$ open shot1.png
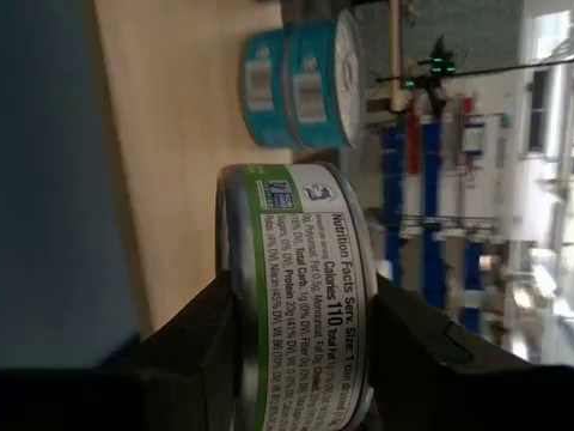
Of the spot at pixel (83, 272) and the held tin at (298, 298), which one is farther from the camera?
the spot at pixel (83, 272)

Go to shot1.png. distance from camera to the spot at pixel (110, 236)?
13.2 inches

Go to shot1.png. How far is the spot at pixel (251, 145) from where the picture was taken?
10.6 inches

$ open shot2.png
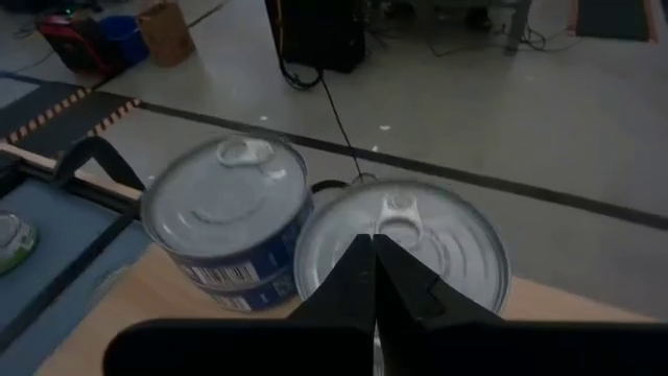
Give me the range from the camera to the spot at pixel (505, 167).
62.0 inches

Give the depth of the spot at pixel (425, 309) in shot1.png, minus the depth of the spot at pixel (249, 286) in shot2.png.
-3.6 inches

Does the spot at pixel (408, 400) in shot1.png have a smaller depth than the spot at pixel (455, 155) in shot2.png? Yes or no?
yes

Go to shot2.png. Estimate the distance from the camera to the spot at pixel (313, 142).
71.5 inches

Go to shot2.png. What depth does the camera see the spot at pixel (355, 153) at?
68.3 inches

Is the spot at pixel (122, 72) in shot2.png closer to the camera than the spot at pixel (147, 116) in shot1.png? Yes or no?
no

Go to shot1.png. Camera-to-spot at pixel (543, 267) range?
182.4 inches

